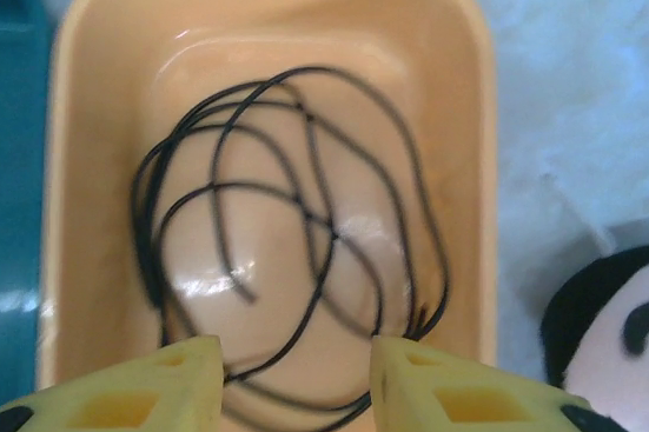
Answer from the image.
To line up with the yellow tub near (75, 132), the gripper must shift left.
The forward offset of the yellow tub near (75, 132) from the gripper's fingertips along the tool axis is 0.101 metres.
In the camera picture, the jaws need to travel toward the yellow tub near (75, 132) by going up.
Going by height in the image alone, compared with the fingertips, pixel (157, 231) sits higher.
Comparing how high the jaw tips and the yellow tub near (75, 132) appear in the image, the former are lower.
